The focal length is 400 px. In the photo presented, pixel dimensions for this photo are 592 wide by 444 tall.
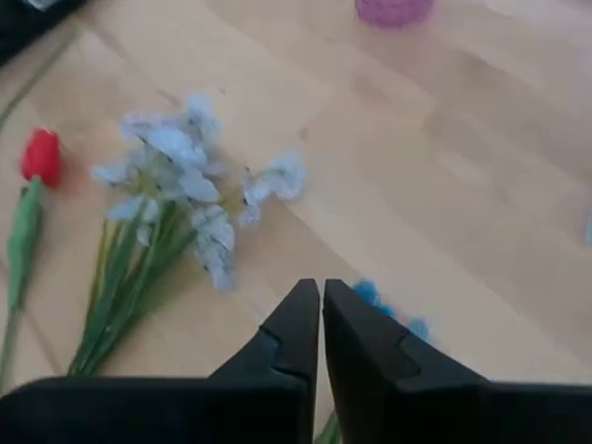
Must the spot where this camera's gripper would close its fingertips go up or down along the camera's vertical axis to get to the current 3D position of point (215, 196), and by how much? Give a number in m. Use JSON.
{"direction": "up", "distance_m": 0.036}

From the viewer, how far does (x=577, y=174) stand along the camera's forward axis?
0.258m

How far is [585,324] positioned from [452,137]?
14.2cm

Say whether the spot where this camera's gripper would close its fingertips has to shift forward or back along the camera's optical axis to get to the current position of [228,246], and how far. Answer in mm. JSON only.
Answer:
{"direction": "forward", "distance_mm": 147}

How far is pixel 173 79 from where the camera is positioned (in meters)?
0.356

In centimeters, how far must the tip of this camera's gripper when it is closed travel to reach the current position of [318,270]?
15.2

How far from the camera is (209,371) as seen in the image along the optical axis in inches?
9.67

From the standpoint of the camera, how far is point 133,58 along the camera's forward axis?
1.236ft

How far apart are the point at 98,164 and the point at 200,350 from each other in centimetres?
18.6

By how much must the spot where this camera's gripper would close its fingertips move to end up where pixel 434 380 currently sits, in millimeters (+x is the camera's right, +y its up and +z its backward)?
(12, -4, 52)

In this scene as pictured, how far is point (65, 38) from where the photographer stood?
0.407 metres

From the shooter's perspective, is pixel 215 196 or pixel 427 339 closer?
pixel 427 339

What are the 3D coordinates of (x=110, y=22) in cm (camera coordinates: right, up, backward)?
(-19.4, 20.8, -40.6)

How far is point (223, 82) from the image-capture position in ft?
1.129

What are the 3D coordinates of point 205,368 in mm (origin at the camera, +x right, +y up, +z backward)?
(-57, -92, -247)

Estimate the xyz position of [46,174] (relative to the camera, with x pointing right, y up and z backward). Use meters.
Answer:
(-0.201, 0.038, -0.311)

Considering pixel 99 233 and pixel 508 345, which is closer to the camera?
pixel 508 345

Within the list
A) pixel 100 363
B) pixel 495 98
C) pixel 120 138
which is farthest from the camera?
pixel 120 138

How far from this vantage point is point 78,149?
0.341m

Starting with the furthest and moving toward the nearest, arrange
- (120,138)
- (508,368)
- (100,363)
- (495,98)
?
(120,138) > (495,98) > (100,363) > (508,368)

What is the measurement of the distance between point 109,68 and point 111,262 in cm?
21.8

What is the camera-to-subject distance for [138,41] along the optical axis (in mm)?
385

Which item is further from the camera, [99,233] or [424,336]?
[99,233]

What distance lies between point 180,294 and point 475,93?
25.8cm

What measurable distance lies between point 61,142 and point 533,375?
39.5cm

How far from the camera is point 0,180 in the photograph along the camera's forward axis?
0.341 m

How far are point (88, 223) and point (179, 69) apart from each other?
16.1cm
